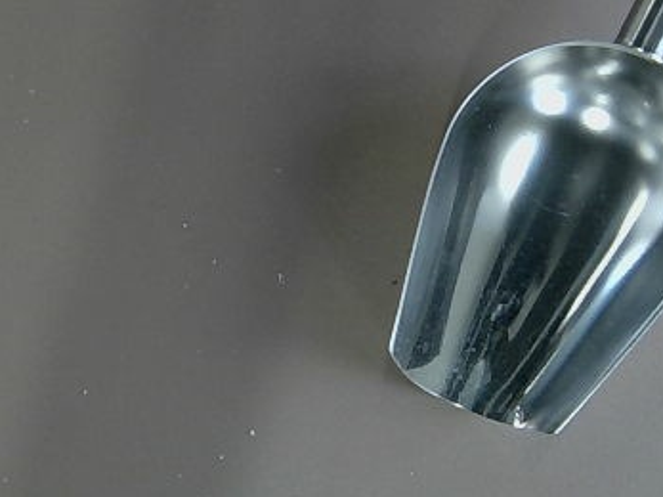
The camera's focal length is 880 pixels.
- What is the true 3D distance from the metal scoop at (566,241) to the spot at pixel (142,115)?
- 172 mm.
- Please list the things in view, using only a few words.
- Metal scoop, grey-brown surface, small pale specks.
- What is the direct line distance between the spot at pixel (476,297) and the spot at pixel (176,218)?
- 123 mm.
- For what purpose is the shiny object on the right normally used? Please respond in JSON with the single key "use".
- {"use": "scooping and transferring loose material such as ice, grains or flour"}
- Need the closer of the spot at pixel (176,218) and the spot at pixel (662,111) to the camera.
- The spot at pixel (662,111).
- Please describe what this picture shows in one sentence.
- A shiny metal scoop lies on a plain grey-brown surface scattered with small pale specks, with its handle extending out of view at the upper right.
